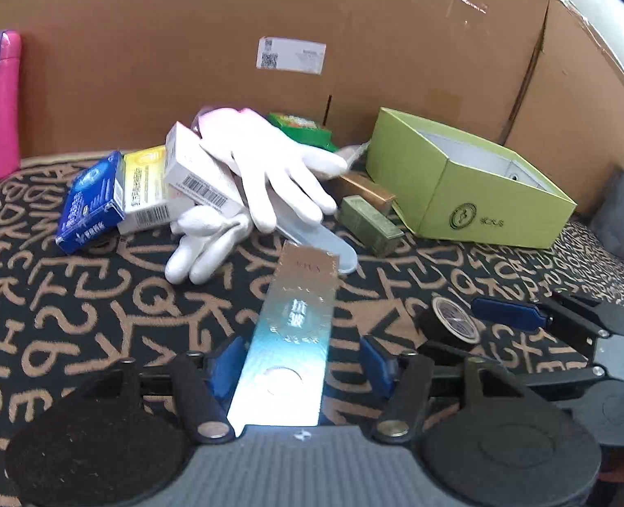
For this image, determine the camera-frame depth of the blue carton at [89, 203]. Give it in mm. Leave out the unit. 180
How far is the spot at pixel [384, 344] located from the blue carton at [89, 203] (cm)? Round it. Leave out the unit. 23
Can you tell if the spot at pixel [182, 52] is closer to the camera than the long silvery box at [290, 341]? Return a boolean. false
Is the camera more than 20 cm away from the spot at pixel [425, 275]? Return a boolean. true
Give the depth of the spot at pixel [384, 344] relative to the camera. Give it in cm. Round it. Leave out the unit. 18
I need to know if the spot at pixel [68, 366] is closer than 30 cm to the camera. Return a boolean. true
